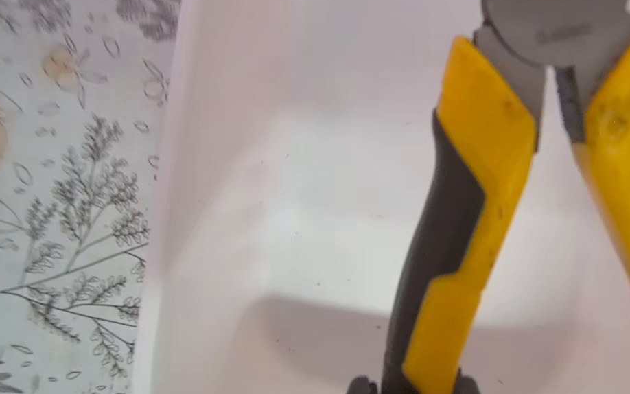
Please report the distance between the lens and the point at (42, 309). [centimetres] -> 23.2 centimetres.
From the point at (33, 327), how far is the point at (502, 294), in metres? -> 0.194 metres.
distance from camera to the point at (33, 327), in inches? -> 9.2 inches.
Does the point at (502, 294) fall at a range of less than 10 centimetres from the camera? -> No.
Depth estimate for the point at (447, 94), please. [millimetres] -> 68 millimetres.
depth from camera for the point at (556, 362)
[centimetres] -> 18.0 centimetres.
